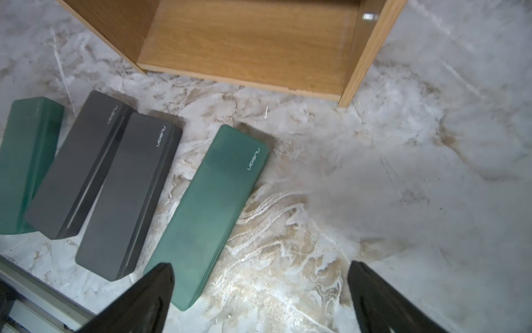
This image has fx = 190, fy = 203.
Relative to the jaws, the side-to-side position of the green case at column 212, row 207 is 5.9 centimeters to the left.
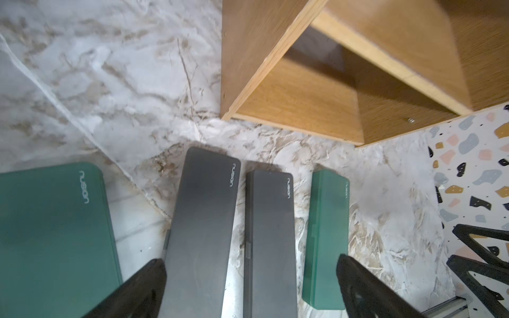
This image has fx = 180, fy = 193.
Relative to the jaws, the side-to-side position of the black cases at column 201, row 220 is 5.6 centimeters to the left.
